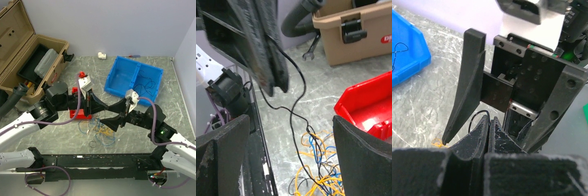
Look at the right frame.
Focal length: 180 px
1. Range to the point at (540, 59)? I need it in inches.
~6.4 in
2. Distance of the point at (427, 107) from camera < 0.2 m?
no
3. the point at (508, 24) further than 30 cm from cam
no
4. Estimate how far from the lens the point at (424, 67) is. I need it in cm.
~54.9 cm
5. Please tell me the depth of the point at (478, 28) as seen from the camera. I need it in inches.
~27.9 in
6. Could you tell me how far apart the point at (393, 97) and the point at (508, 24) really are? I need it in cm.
~40.6 cm
